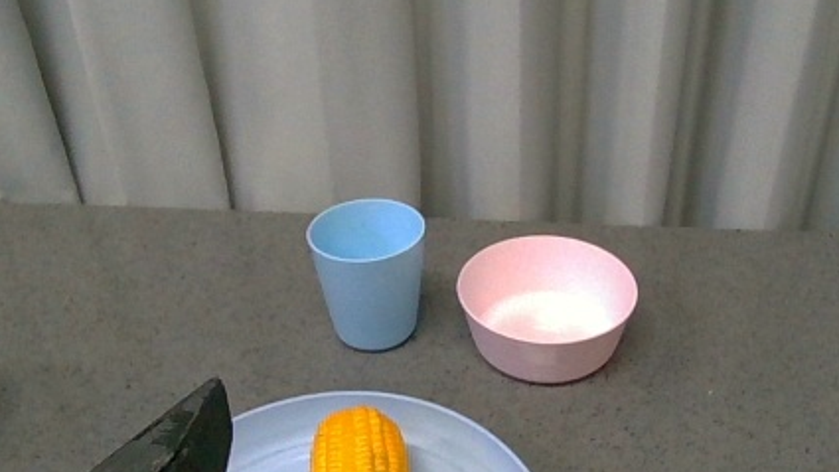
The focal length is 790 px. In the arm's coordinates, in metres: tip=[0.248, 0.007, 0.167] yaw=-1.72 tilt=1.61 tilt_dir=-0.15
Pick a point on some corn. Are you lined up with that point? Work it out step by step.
Corn: pixel (360, 471)
Where the gripper would land if it went straight down: below the picture
Error right in the picture ≈ -0.068 m
Error up in the picture ≈ 0.199 m
Picture right, in the arm's axes = (cos(yaw), sin(yaw)) = (cos(-1.72), sin(-1.72)) = (-0.149, -0.989)
Picture up, in the arm's axes = (-sin(yaw), cos(yaw)) = (0.989, -0.149)
Move = error right · picture right + error up · picture up = -0.068 · (-0.149, -0.989) + 0.199 · (0.989, -0.149) = (0.207, 0.038) m
New position = tip + move = (0.248, 0.007) + (0.207, 0.038) = (0.455, 0.045) m
Distance to move = √(0.207² + 0.038²) = 0.210 m
Lined up (within 0.02 m)? 0.210 ≥ 0.02, so no
